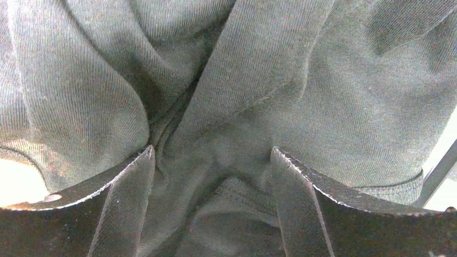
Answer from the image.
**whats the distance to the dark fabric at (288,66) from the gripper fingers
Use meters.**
Distance is 0.066 m.

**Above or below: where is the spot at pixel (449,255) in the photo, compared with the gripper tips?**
In the photo, the spot at pixel (449,255) is below the gripper tips.

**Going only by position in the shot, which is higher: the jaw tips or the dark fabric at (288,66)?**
In the shot, the dark fabric at (288,66) appears higher than the jaw tips.

